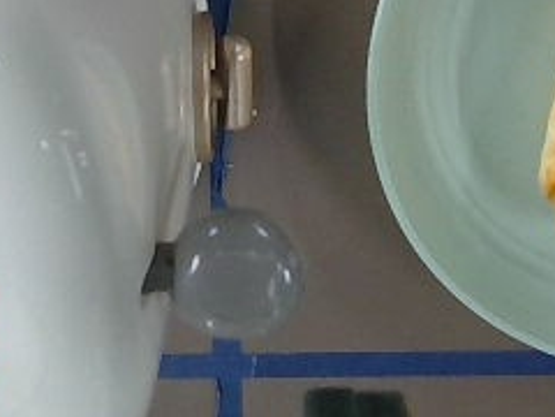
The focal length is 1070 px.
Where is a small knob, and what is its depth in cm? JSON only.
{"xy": [237, 267], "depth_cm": 18.3}
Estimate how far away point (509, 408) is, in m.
0.373
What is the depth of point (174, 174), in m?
0.218
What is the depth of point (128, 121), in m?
0.182
